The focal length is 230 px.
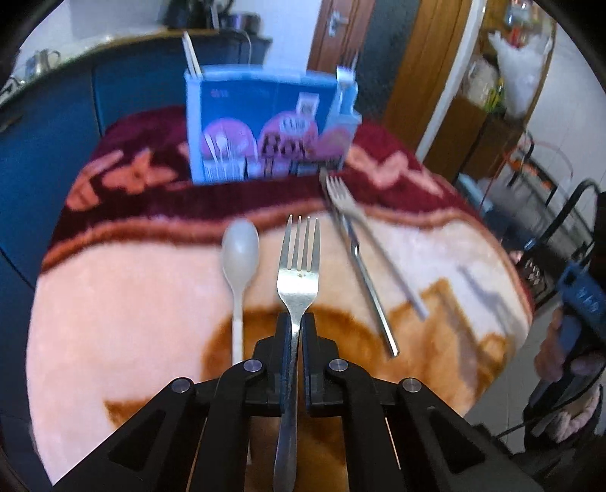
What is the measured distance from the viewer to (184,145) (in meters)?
0.27

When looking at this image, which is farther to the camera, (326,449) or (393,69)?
(393,69)

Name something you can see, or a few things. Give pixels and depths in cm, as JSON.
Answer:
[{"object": "blanket", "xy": [114, 303], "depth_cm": 12.8}, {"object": "white spoon", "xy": [239, 257], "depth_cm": 16.6}, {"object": "knife", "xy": [364, 276], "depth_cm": 17.5}, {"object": "blue box", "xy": [265, 129], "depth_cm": 19.2}]

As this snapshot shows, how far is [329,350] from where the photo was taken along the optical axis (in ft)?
0.29

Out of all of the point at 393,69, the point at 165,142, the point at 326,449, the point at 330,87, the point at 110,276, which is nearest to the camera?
the point at 326,449

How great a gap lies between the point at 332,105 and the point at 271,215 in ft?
0.41

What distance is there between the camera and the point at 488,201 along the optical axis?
1.626ft

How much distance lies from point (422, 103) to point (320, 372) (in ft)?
5.50

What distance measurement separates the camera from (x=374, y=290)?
16.9 cm

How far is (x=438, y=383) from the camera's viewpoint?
0.13 metres

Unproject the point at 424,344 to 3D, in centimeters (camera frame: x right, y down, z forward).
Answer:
(9.6, 6.5, 15.0)

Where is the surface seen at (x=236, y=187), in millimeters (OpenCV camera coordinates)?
(-61, -71, 220)

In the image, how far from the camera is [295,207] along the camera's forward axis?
21.5cm

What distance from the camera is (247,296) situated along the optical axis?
0.15 meters

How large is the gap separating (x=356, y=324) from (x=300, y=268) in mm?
58

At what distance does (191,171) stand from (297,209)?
0.12m

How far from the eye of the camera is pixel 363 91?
1.16m

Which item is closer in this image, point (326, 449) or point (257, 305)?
point (326, 449)
